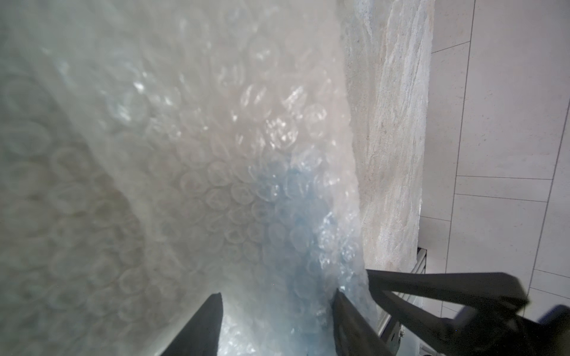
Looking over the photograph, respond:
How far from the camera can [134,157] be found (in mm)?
73

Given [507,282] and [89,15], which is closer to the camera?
[89,15]

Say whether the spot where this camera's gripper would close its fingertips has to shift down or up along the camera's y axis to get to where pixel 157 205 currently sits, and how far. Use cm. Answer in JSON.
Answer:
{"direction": "up", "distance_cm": 4.2}

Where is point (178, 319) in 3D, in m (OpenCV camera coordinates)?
(-0.046, 0.058, 0.090)

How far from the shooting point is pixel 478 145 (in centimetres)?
37.8

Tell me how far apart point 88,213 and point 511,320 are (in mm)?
227

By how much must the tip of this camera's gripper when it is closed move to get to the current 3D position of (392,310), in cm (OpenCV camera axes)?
(9.1, 4.7, 6.6)

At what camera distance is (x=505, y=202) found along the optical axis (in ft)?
1.21

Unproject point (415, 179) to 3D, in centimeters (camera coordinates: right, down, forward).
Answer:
(24.1, -0.4, 35.3)

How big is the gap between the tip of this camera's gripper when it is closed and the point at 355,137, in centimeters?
14.7

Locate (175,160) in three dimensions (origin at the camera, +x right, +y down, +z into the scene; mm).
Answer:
(-43, -8, 82)

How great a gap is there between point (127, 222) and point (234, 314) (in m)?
0.07

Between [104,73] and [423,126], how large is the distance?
17.03 inches

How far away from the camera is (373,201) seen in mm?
231

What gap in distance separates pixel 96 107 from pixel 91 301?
0.06 meters

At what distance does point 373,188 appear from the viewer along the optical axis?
0.23 metres

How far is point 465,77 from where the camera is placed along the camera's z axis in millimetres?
373

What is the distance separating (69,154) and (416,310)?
0.22 meters

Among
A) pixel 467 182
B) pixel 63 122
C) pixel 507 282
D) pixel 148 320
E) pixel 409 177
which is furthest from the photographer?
pixel 467 182

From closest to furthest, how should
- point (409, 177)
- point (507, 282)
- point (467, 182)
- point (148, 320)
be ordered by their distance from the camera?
point (148, 320)
point (507, 282)
point (409, 177)
point (467, 182)

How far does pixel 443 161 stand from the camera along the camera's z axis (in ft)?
1.37

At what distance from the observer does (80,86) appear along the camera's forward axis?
0.06 metres

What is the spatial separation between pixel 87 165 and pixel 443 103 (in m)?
0.53

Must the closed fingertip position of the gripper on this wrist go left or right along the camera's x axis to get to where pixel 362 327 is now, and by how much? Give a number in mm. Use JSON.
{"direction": "right", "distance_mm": 29}

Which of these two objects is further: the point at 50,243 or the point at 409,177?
the point at 409,177

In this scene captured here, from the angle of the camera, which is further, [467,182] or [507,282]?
[467,182]

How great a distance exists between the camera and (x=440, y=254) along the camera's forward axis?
0.46 meters
